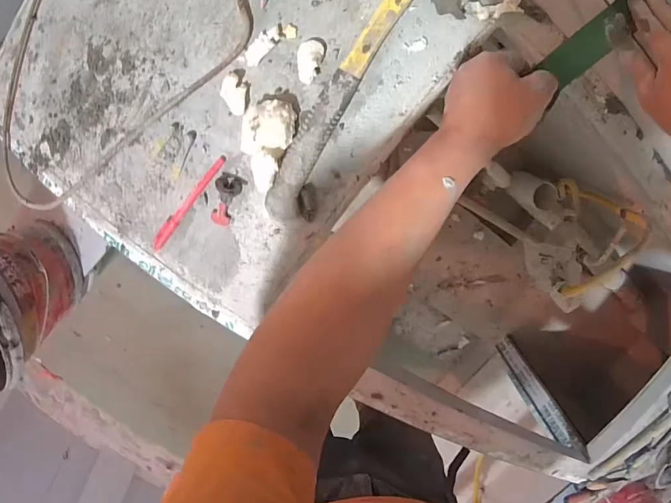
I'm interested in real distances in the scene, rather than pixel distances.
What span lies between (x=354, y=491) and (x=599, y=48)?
0.687m

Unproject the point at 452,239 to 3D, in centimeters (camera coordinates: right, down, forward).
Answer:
(32.7, -3.4, 110.3)

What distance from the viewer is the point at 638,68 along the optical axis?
267 millimetres

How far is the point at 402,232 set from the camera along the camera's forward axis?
0.290 meters

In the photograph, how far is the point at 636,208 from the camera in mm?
669

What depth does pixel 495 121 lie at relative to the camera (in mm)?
295

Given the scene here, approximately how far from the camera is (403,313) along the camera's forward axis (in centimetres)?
131.0

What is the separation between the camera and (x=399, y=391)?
55.9cm

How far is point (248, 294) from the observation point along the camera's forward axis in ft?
1.625

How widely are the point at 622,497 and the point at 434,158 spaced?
95.5 cm

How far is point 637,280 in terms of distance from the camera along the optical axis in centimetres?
111.8

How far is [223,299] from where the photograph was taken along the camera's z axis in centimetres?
49.9

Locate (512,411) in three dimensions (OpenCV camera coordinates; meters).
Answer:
(0.625, 0.604, 1.303)

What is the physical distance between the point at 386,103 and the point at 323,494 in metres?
0.575

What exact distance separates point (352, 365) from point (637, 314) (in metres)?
1.360

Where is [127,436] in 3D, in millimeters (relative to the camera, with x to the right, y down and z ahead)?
(-998, 836, 1543)

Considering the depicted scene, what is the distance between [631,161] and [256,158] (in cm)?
48.5

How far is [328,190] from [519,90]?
0.235m
